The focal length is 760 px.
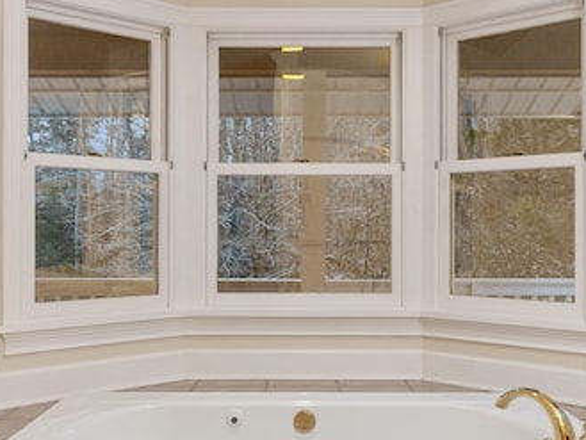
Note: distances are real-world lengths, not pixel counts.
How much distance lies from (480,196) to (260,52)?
102cm

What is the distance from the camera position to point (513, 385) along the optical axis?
2647 mm

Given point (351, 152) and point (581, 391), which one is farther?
point (351, 152)

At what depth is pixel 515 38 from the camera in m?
2.78

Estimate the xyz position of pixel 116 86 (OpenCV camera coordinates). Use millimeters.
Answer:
(-654, -495, 2843)

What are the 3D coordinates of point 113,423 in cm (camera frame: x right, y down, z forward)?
(-56, 63, 234)

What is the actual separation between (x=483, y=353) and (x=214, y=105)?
1.39 meters

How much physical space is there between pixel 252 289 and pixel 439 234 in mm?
758

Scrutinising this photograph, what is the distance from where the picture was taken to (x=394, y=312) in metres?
2.88

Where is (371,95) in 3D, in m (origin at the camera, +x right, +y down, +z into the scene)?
(0.31, -0.49, 3.00)

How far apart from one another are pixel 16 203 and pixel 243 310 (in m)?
0.90

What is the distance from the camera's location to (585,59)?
2576mm

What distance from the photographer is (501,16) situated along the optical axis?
2.76 m

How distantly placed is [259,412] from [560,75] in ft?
5.16

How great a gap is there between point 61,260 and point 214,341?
0.64 meters

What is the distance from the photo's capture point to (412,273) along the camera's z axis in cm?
292

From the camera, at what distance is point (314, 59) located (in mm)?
2999

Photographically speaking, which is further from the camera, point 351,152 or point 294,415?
point 351,152

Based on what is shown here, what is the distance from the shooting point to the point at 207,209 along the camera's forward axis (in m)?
2.96

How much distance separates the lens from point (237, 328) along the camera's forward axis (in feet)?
9.51

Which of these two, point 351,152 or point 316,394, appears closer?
point 316,394
